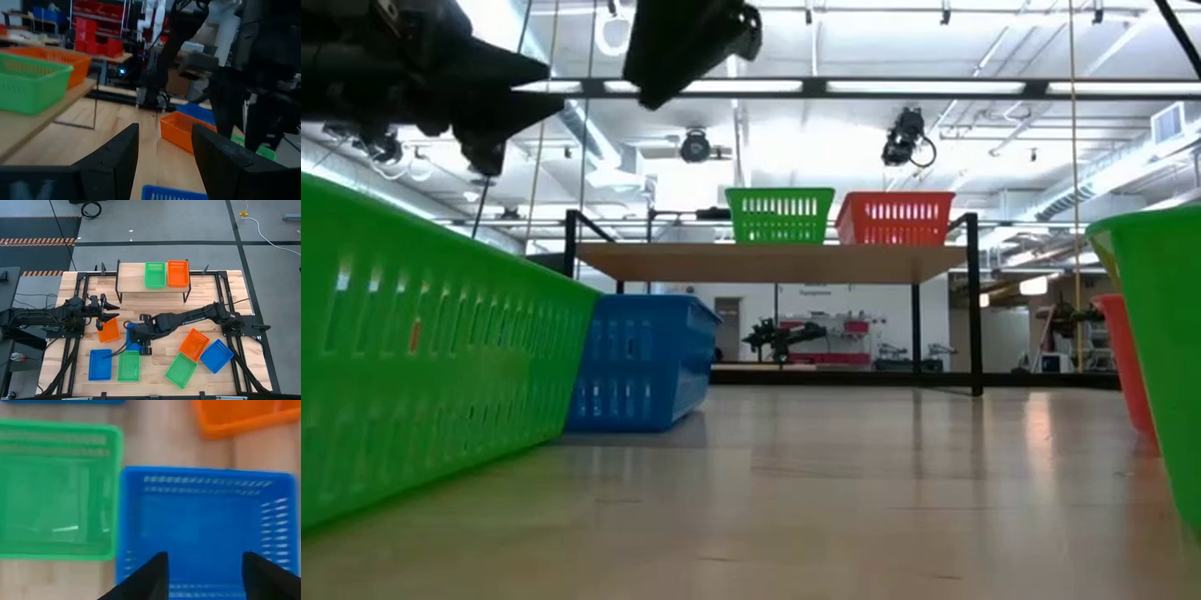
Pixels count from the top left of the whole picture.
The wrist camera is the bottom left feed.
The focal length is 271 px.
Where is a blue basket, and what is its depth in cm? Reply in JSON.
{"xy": [205, 534], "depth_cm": 27.2}
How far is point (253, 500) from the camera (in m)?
0.281
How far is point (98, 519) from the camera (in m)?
0.263
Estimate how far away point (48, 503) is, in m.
0.261
